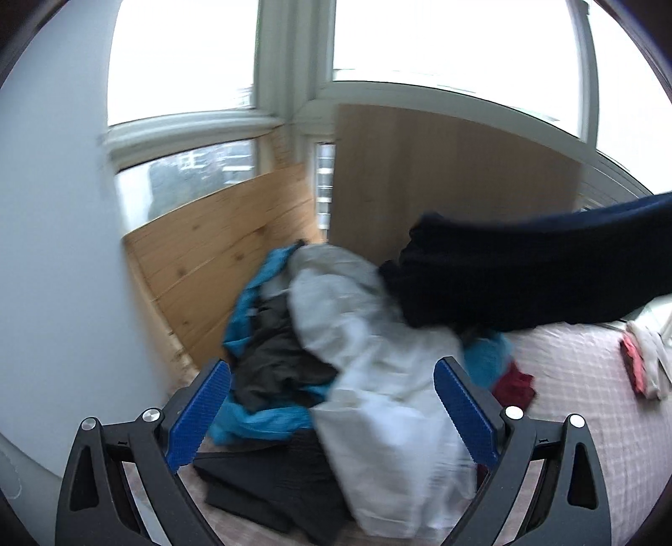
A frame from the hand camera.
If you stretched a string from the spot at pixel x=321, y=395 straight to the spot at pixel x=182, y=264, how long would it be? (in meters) 0.262
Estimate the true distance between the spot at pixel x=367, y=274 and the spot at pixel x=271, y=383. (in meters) 0.249
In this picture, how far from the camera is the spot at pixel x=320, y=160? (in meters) 0.587
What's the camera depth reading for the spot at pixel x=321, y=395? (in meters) 0.325
